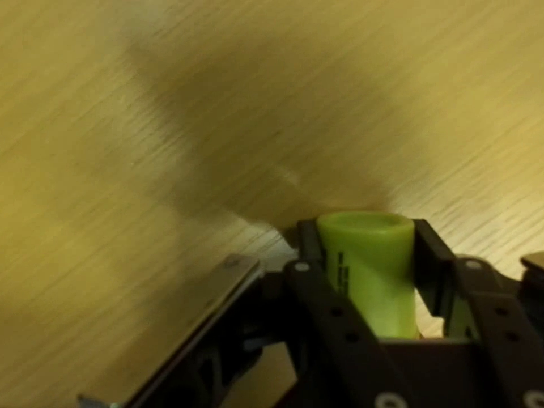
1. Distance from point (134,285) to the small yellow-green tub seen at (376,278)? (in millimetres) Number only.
104
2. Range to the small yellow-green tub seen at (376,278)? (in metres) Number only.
0.15
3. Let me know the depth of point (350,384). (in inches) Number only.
3
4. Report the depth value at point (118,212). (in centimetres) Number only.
17
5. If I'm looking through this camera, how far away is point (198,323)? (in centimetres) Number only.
10
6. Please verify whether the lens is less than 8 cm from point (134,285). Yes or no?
no
